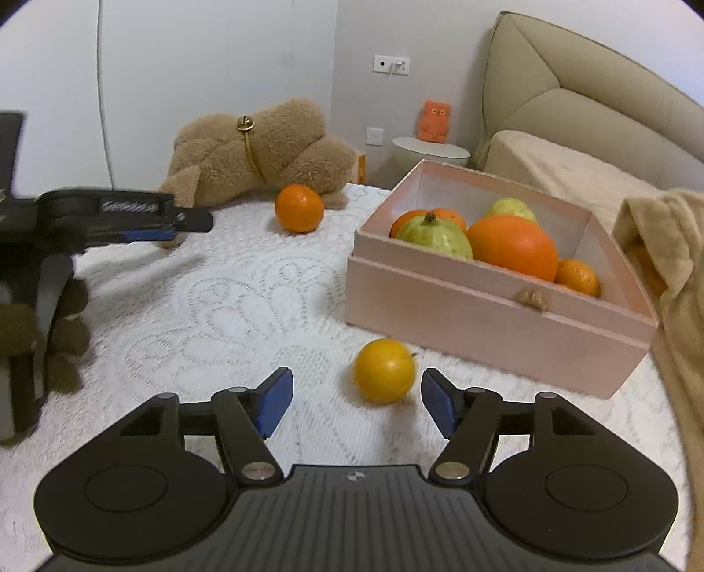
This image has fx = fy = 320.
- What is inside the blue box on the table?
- The box is pink; it holds fruit.
- Order the surface at (170, 185) and the surface at (616, 357) by distance to the camera: which is closest?
- the surface at (616, 357)
- How much more remote from the camera is the surface at (416, 349) than the small yellow-orange fruit near (384, 371)?
- 0.048 m
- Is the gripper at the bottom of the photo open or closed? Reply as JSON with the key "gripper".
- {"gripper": "open"}
- how far past the pink box near (493, 308) is the surface at (386, 180), depth-wise
- 1.450 m
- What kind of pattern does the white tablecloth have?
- A lacy floral pattern.
